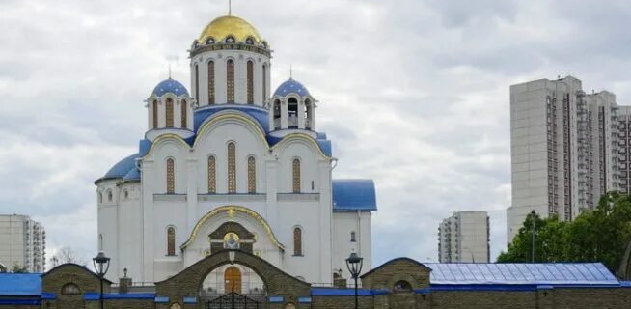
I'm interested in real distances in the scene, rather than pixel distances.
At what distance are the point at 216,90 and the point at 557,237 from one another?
18906mm

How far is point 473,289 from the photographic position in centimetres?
4942

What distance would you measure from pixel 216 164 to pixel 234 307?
1736 cm

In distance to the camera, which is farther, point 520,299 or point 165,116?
point 165,116

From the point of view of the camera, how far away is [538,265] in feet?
172

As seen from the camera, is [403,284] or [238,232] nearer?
[403,284]

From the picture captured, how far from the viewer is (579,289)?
4987cm

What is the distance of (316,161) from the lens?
66.1 m

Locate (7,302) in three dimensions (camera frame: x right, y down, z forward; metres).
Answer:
(-10.97, 5.28, 47.74)

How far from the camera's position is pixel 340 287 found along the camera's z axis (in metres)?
52.4

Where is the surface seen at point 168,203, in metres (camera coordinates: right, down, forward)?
(-7.09, 2.35, 64.95)

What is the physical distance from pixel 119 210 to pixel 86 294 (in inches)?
779

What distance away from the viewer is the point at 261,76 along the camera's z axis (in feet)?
232

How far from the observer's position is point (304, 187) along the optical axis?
2597 inches

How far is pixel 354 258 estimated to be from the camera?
122 ft

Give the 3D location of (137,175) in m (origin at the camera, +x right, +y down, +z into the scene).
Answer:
(-8.90, 1.04, 67.34)

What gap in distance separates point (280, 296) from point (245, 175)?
17.2 metres

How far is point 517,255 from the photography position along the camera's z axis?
3119 inches

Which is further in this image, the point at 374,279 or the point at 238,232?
the point at 238,232

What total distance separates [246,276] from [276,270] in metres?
4.44

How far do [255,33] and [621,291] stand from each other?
27.8 meters
